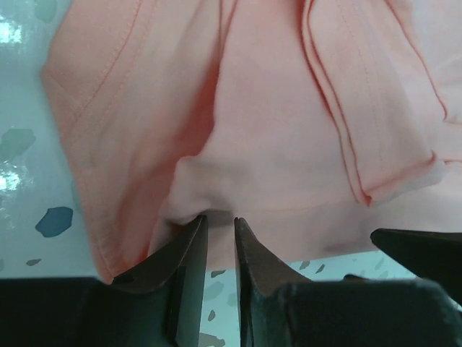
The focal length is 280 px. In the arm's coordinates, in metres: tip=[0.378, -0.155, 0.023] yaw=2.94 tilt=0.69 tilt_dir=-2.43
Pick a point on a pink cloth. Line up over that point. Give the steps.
Pink cloth: at (304, 118)
Where the gripper would land: (216, 219)
Offset right in the picture ≈ 0.049 m
Offset up in the picture ≈ 0.051 m
Picture right, in the arm's axes = (cos(yaw), sin(yaw)) = (cos(2.94), sin(2.94)) = (-0.980, 0.200)
Picture up, in the arm's axes = (-sin(yaw), cos(yaw)) = (-0.200, -0.980)
Move = offset right × picture right + offset up × picture up = 0.049 × (-0.980, 0.200) + 0.051 × (-0.200, -0.980) = (-0.058, -0.040) m
Target = tip + move = (0.378, -0.155) + (-0.058, -0.040) = (0.320, -0.195) m
Length of the move = √((-0.058)² + (-0.040)²) = 0.070 m
Lined up before moving (within 0.02 m)? 0.070 ≥ 0.02, so no
